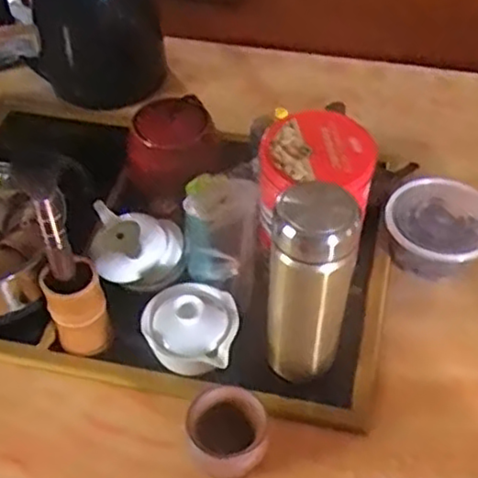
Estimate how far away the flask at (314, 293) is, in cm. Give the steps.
Edges: (323, 181), (294, 382)
Physical size: about 17.2 cm
Apparent size = sqrt((323 - 294)^2 + (382 - 181)^2) = 203 px
Focal length: about 690 px
Depth = focal length * physical size / apparent size = 690 * 17.2 / 203 = 58.5 cm
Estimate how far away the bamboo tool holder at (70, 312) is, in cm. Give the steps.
Edges: (73, 256), (103, 351)
Physical size: about 9.0 cm
Apparent size = sqrt((103 - 73)^2 + (351 - 256)^2) = 100 px
Depth = focal length * physical size / apparent size = 690 * 9.0 / 100 = 62.1 cm
